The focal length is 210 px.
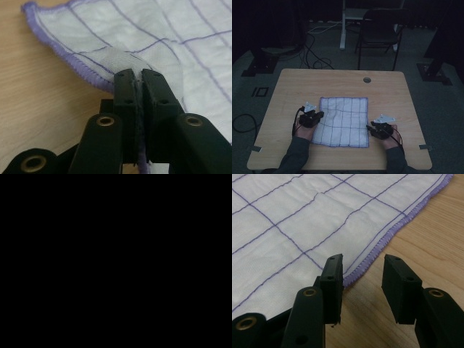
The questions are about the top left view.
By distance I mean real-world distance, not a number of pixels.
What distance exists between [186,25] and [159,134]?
0.568 feet

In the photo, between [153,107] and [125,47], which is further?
[125,47]

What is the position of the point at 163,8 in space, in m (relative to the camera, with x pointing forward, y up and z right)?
(0.230, 0.086, 0.052)

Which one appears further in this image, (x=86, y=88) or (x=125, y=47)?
(x=125, y=47)

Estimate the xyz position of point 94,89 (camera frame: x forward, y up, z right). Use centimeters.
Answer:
(16.3, -0.2, -1.6)

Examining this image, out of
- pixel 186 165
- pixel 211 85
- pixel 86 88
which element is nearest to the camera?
pixel 186 165

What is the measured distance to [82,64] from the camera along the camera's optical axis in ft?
0.519

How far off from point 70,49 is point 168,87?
0.351 feet

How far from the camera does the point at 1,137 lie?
135mm

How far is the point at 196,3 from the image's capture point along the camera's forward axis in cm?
24.5

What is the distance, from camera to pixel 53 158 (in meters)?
0.060

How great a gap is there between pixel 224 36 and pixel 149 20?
0.081m

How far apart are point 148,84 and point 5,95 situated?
0.107 metres

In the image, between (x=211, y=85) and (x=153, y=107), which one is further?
(x=211, y=85)

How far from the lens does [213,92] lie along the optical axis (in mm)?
180

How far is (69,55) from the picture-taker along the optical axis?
0.543 ft

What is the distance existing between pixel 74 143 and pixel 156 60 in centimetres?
9.8

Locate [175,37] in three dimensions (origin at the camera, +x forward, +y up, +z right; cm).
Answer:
(20.8, 4.8, 5.8)

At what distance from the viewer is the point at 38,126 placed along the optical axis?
0.468 ft

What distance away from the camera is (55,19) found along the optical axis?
191 mm

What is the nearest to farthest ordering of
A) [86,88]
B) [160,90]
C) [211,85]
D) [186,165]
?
[186,165] < [160,90] < [86,88] < [211,85]

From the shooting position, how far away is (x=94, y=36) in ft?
0.626

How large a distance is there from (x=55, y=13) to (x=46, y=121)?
0.104m
